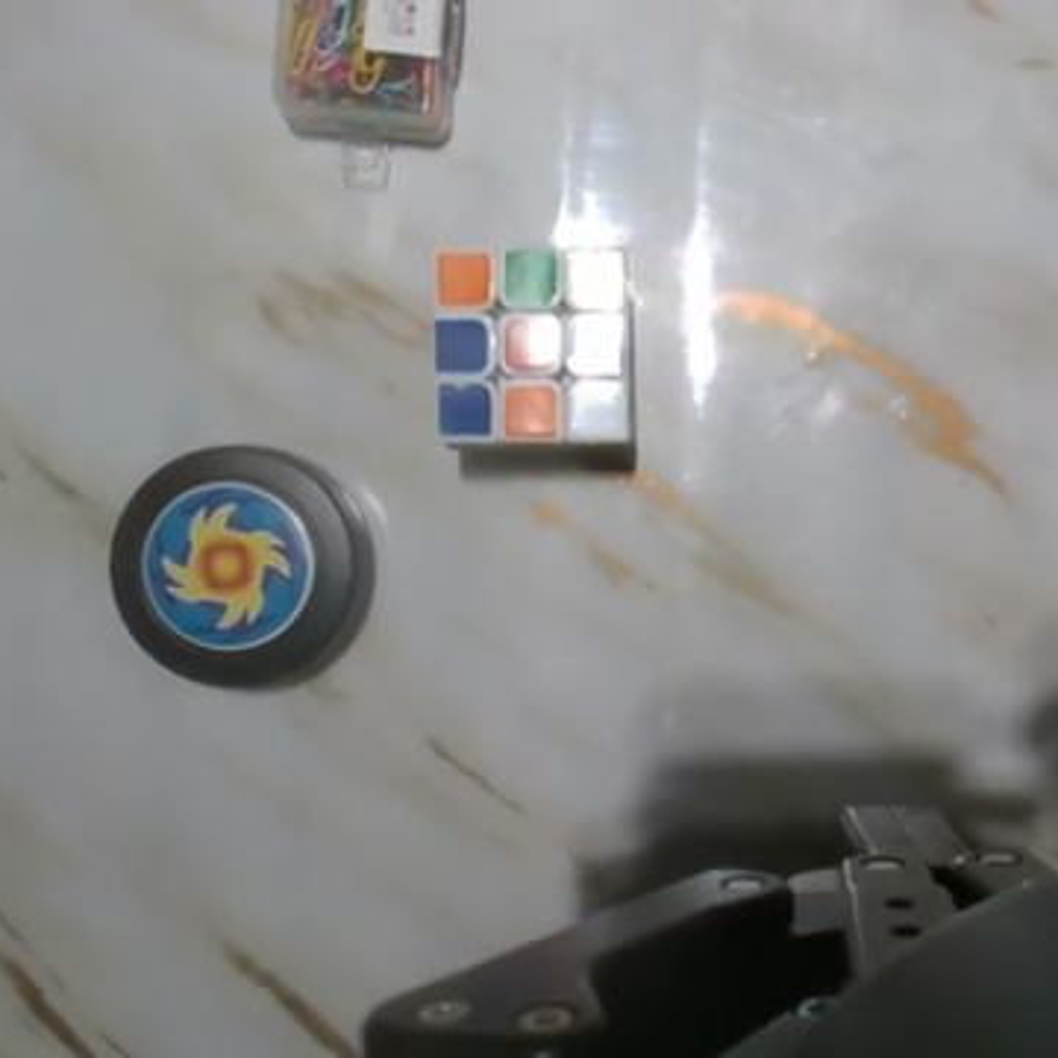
> How wide is the black puck where the fingers would close on it in cm? Round it. Answer in JSON.
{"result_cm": 8}
